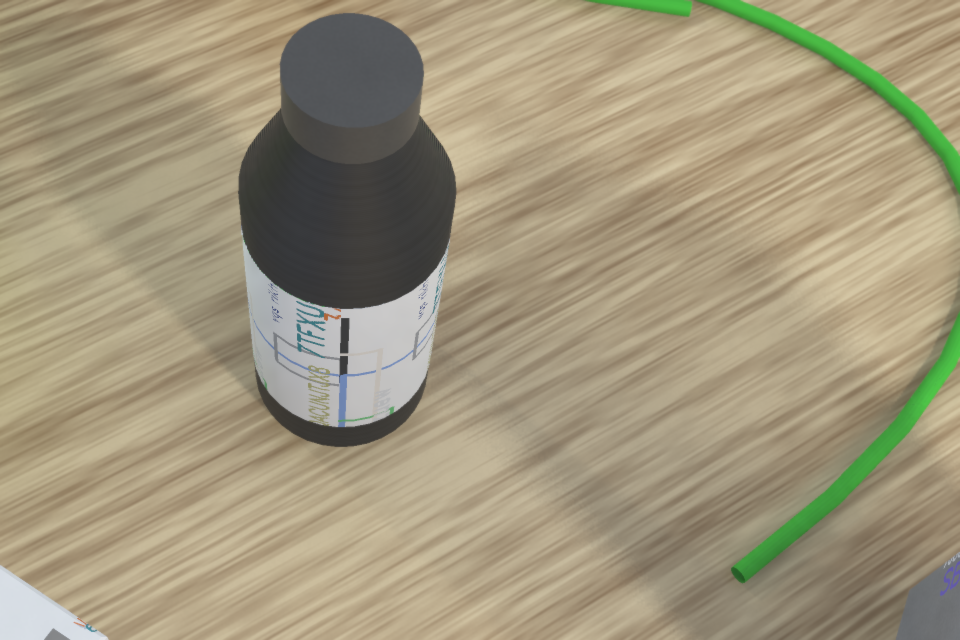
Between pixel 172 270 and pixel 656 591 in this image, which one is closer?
pixel 656 591

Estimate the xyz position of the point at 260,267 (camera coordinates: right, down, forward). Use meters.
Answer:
(-0.052, -0.012, 0.321)

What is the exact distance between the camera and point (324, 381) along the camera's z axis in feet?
1.168

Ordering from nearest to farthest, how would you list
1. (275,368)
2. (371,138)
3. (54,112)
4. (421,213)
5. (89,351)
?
(371,138), (421,213), (275,368), (89,351), (54,112)

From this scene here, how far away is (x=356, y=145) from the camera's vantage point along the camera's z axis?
0.280m

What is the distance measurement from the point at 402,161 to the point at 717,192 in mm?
184

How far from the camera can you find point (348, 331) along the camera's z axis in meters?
0.330

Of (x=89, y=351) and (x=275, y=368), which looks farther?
(x=89, y=351)

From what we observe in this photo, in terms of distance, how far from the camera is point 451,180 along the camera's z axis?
32.0 cm

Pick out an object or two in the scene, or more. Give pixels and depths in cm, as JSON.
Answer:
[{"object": "bottle", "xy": [345, 233], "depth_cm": 30.0}]

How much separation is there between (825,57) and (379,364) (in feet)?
0.738

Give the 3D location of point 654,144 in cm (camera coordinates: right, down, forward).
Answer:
(5.9, -6.0, 45.8)

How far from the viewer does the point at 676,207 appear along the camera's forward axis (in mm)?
447

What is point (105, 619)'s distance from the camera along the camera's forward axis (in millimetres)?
365

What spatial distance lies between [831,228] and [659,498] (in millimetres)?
117

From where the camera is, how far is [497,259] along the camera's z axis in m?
0.431

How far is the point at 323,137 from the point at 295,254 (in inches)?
1.44

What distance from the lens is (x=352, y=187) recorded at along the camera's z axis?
29.3 cm
